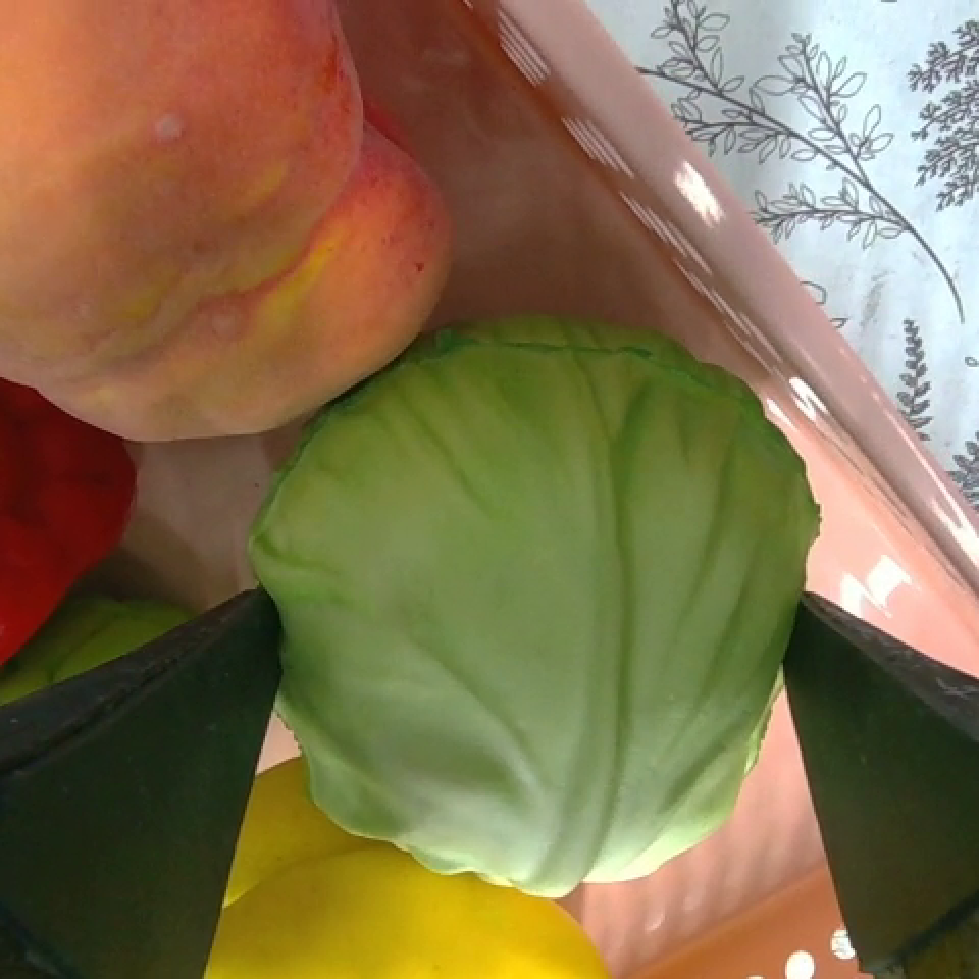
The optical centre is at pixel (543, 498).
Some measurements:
With x right, y down, z forward as the camera axes, give the position of the pale green cabbage relative to the gripper's fingertips in m. -> (0.002, -0.016, -0.028)
